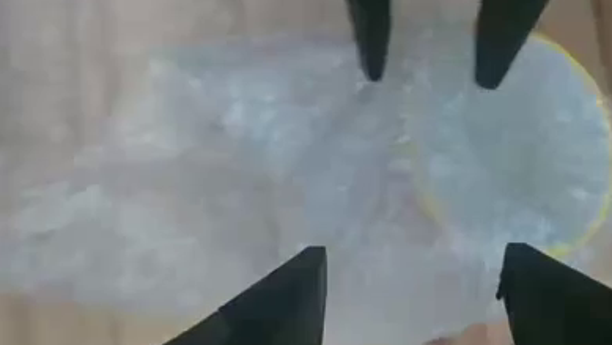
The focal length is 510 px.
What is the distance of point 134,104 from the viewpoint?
0.26 metres

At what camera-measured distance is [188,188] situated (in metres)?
0.26

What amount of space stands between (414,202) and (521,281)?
7.30 inches

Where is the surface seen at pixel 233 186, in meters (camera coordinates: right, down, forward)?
(-0.035, 0.007, 0.262)

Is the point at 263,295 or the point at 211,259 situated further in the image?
the point at 211,259

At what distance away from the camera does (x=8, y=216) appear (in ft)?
0.79

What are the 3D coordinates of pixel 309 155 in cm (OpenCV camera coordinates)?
(0.2, -0.9, 27.2)

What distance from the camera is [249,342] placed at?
0.212 ft

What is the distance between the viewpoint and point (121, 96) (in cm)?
26.1

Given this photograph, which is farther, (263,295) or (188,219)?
(188,219)

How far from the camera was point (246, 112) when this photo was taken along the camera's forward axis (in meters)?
0.27

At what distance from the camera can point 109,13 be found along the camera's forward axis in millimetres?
268

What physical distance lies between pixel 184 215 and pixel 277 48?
102 millimetres

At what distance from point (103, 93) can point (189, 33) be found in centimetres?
5.3

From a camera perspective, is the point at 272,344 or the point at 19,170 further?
the point at 19,170

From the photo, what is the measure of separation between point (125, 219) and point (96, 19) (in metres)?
0.10

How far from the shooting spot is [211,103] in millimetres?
269

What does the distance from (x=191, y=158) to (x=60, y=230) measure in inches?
2.59

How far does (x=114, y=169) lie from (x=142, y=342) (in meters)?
0.08

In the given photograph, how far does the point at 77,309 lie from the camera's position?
0.24 metres

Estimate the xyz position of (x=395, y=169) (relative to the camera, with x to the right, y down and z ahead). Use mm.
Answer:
(50, -2, 278)
